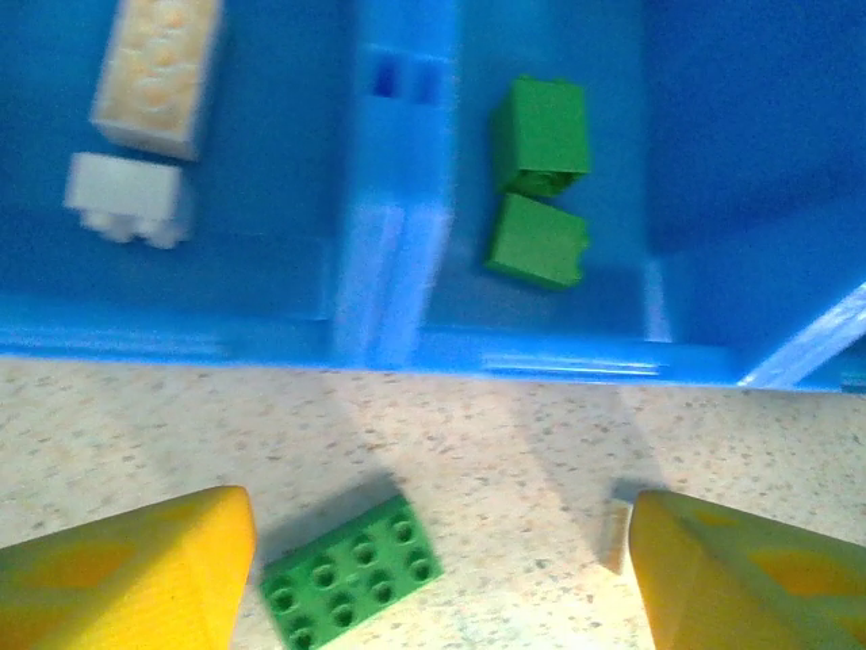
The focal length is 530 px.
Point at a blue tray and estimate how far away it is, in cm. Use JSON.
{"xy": [407, 345], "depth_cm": 16.0}
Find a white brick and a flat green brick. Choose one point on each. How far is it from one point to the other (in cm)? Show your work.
White brick: pixel (126, 197), depth ≈ 17.8 cm
Flat green brick: pixel (353, 573), depth ≈ 19.6 cm
Difference in the image plane ≈ 15.5 cm
Depth difference = 19.6 − 17.8 = 1.8 cm
Total distance = √(difference in the image plane² + depth difference²) = √(15.5² + 1.8²) = 15.6 cm
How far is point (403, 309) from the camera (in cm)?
14.7
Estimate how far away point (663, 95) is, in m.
0.252
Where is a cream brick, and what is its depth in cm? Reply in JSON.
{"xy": [156, 69], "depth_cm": 19.1}
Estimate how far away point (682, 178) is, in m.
0.240
